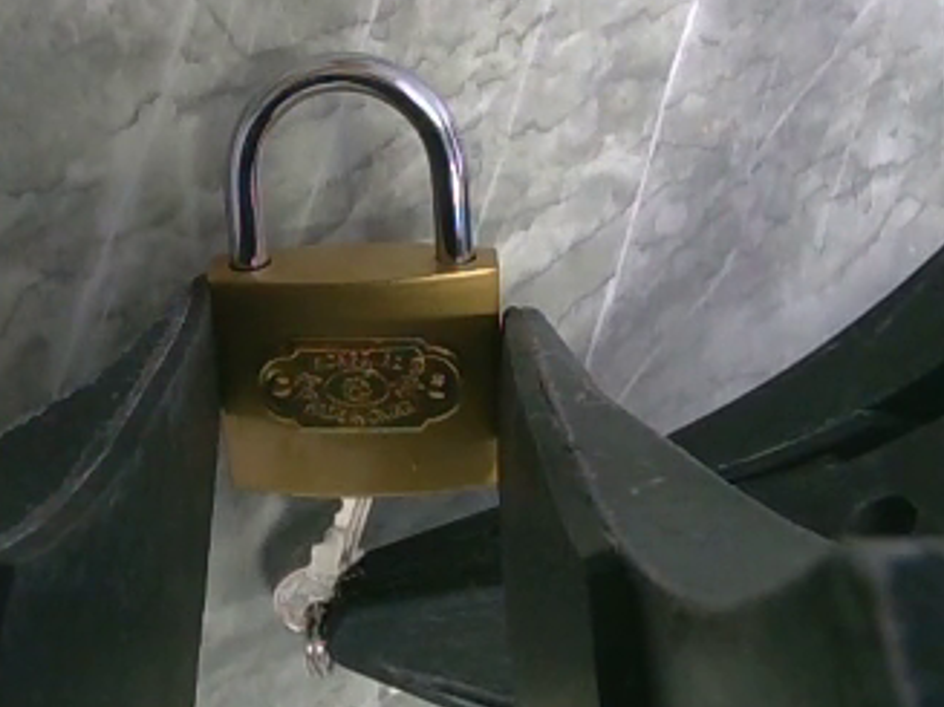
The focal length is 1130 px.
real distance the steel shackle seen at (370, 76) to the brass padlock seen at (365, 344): 0.034m
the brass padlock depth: 0.143m
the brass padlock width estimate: 0.037m
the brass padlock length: 0.057m
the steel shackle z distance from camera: 0.138m
